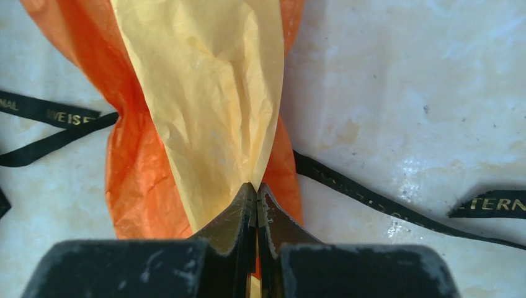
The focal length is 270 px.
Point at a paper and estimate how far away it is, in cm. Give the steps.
Location: (205, 45)
Opposite edges: (152, 116), (282, 69)
Span in pixels = √((282 - 152)² + (116 - 69)²) = 138 px
True span ≈ 8.3 cm
Depth = focal length × true span / span in pixels = 270 × 8.3 / 138 = 16.2 cm
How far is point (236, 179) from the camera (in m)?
0.159
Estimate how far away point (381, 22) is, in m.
0.200
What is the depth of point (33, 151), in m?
0.301
